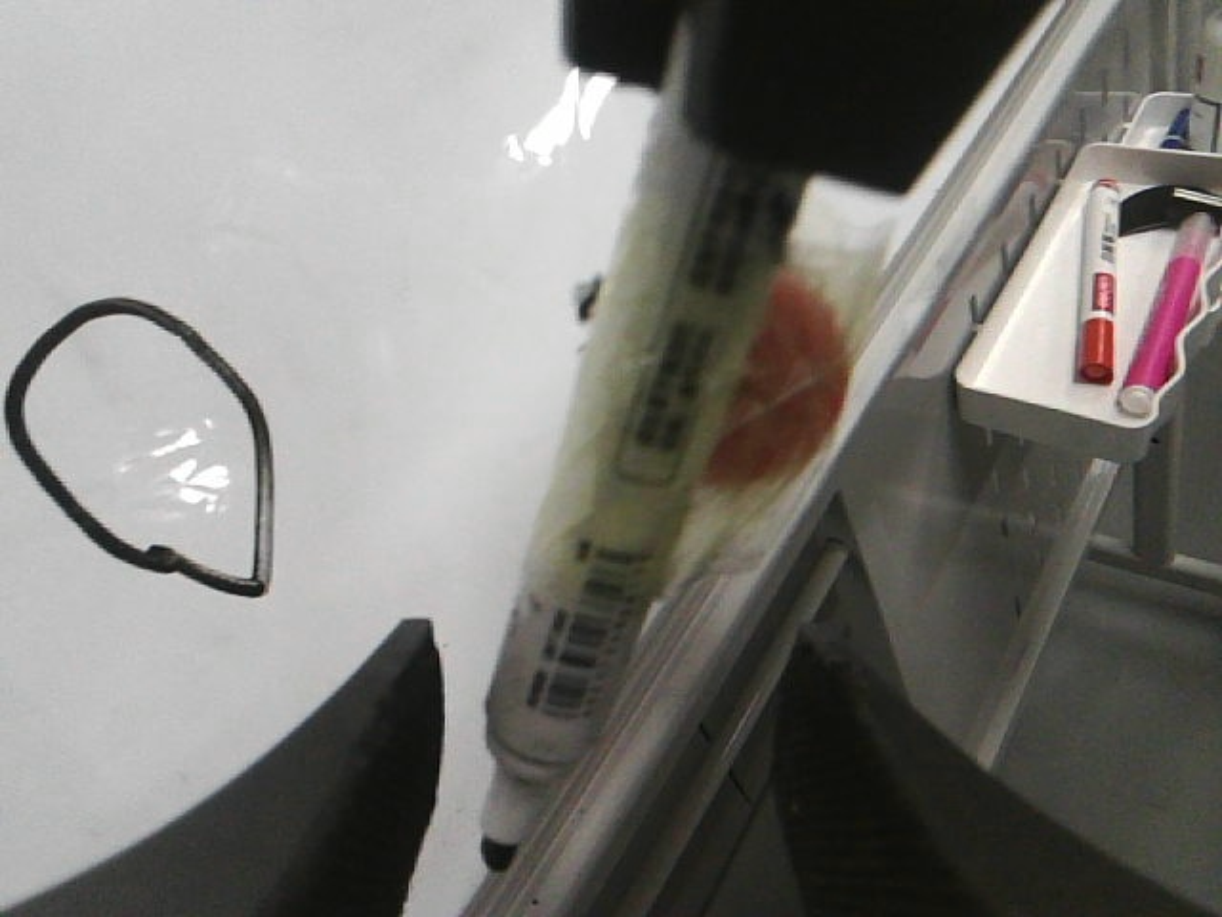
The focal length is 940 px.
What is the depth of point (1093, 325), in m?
0.454
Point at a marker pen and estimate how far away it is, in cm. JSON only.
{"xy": [701, 234], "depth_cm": 8.2}
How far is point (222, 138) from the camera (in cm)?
21.6
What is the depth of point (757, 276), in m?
0.086
